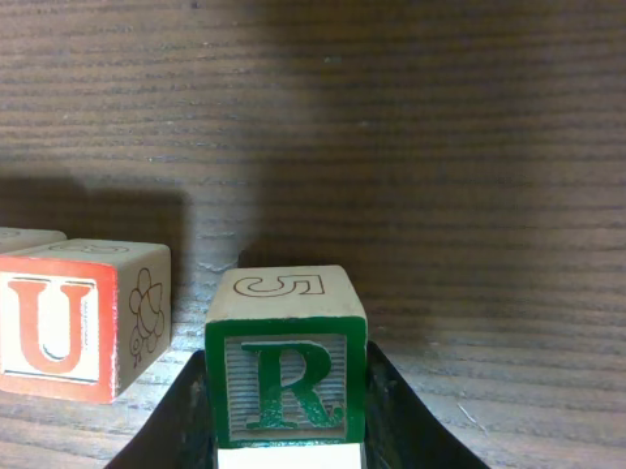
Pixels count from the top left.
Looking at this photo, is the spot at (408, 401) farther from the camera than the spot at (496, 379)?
no
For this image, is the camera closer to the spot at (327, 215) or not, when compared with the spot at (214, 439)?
no
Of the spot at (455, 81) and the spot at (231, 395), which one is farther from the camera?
the spot at (455, 81)
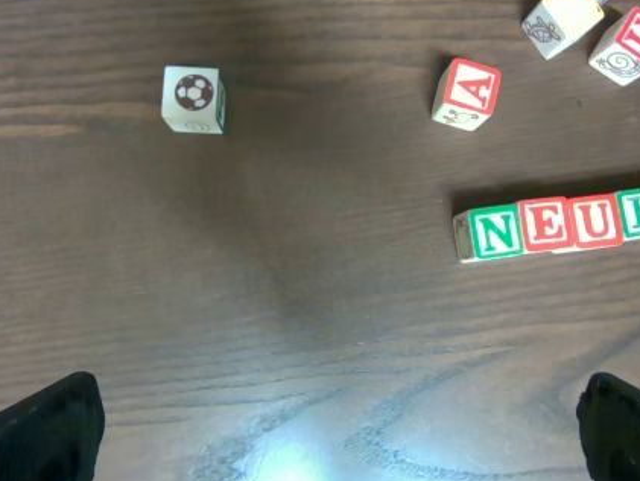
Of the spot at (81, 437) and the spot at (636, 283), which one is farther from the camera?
the spot at (636, 283)
